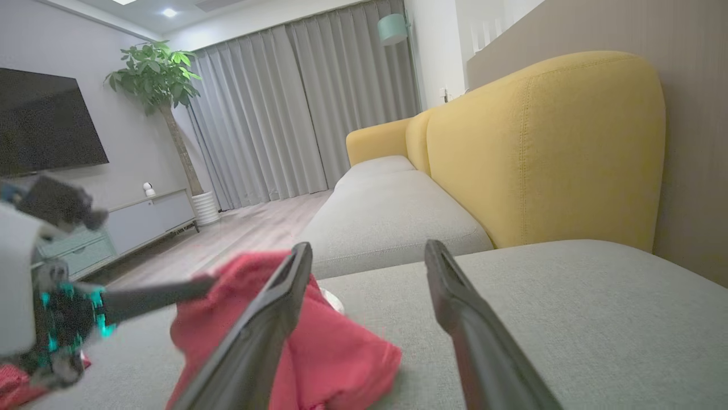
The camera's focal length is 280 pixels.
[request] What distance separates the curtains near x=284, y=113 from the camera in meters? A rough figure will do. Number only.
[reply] 3.7
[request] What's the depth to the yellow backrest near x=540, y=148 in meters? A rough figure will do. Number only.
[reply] 0.5
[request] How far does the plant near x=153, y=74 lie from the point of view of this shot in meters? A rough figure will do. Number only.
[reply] 2.8
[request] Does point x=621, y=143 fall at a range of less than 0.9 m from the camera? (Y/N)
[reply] Y
